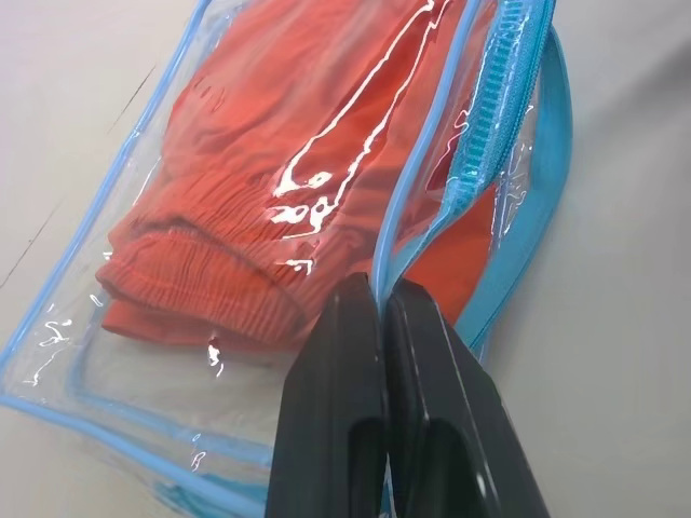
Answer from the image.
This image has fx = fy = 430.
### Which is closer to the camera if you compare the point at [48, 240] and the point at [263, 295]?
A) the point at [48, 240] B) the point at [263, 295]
B) the point at [263, 295]

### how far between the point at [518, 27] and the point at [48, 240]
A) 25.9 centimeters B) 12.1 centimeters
A) 25.9 centimeters

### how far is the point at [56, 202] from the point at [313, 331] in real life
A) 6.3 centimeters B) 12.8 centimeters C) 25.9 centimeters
C) 25.9 centimeters

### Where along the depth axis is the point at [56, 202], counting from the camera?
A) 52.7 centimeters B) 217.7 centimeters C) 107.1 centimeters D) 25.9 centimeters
D) 25.9 centimeters

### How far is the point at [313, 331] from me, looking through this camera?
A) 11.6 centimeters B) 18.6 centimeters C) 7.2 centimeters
C) 7.2 centimeters

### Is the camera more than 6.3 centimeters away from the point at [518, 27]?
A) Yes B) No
A) Yes

